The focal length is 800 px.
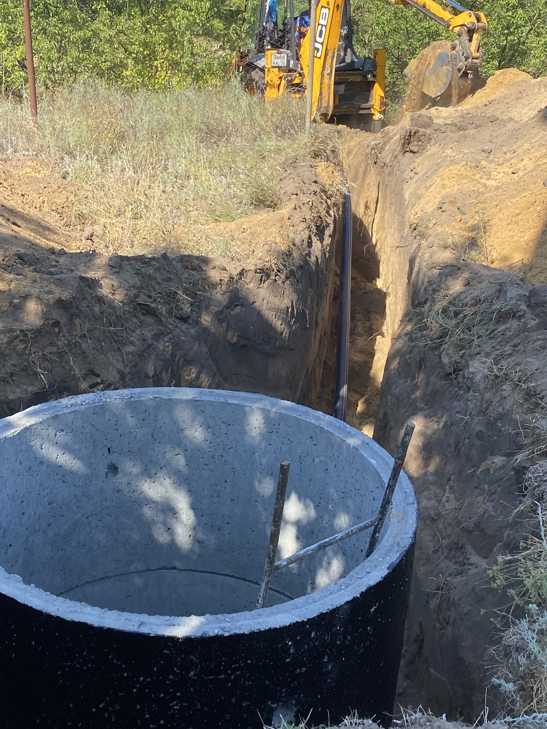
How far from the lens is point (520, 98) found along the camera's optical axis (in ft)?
38.3

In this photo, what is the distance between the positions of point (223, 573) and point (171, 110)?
28.8 feet

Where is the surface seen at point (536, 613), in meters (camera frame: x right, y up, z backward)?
(0.96, -0.91, -2.99)

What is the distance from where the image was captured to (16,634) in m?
2.54

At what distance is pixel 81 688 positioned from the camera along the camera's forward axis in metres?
2.51

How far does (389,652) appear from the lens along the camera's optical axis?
3.03 m

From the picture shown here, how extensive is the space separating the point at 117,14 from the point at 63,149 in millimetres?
7375

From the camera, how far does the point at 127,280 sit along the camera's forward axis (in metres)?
5.59

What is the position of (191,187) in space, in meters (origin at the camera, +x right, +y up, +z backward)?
(-0.88, 1.87, -8.37)

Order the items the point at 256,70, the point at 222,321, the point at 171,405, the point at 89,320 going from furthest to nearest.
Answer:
the point at 256,70, the point at 222,321, the point at 89,320, the point at 171,405

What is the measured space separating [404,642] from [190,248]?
3.86 m

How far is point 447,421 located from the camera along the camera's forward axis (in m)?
5.06

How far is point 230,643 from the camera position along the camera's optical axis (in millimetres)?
2472

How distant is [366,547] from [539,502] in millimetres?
837

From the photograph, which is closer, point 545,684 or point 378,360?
point 545,684

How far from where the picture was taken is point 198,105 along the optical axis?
12204mm

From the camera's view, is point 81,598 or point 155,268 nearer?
point 81,598

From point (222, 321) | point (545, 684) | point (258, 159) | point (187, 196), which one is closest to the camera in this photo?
point (545, 684)

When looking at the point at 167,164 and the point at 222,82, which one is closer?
the point at 167,164

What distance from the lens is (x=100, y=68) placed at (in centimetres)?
1551

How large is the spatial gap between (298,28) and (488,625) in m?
11.8

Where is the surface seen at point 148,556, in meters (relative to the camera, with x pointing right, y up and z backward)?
(-0.71, -1.08, -4.50)

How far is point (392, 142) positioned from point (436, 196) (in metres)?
2.49
